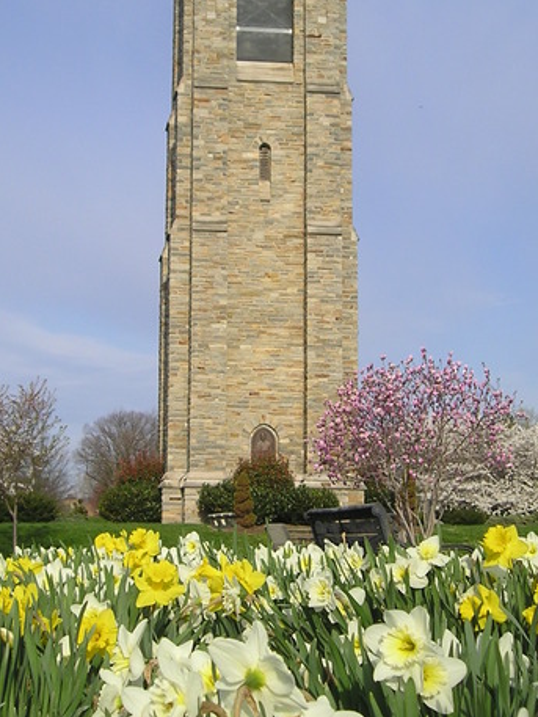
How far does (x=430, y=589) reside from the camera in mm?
3417

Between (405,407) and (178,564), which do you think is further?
(405,407)

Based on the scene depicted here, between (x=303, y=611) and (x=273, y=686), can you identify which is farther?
(x=303, y=611)

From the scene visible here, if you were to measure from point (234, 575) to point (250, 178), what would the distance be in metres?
26.0

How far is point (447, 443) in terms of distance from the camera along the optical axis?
21.0 metres

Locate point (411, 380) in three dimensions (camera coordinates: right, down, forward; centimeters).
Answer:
(306, 47, 2109)

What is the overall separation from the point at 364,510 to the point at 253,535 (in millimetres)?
15265

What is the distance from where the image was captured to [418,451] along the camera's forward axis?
2078cm

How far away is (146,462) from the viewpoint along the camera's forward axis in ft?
99.9

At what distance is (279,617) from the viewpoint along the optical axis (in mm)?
3433

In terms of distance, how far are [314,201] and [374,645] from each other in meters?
26.8

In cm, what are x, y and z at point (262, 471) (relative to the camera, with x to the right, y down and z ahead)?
(-17, 301, 2625)

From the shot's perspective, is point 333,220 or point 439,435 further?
point 333,220

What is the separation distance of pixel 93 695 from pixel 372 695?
832 millimetres

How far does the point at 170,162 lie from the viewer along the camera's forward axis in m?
31.6

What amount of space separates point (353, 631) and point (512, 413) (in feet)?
65.6

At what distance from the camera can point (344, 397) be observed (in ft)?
74.6

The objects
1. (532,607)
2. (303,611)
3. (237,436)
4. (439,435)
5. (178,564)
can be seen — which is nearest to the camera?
(532,607)

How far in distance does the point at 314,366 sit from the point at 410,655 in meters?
25.6

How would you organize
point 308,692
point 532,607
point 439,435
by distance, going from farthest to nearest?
point 439,435, point 532,607, point 308,692

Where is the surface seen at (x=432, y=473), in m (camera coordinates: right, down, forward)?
(3.62, 2.54, 21.94)

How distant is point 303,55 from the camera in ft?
96.5

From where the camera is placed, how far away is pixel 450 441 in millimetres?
21283
